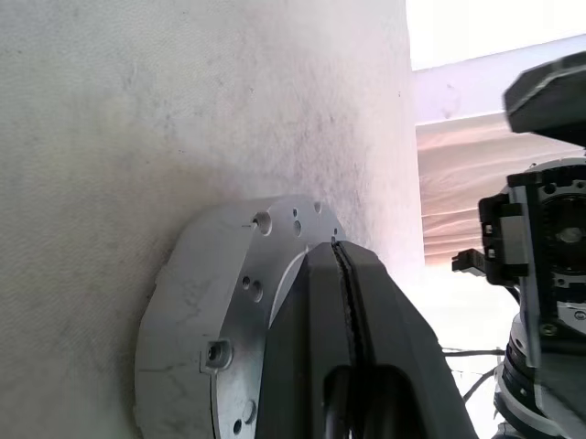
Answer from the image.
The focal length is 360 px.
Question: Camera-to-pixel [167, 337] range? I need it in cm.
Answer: It's roughly 7.6cm from the lens.

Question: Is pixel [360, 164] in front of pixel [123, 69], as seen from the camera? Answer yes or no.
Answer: no

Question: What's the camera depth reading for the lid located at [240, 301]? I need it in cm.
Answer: Roughly 7.9cm from the viewpoint.

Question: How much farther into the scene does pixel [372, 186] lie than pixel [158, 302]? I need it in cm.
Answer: Close to 21.6cm.

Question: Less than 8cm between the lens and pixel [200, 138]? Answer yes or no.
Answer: no

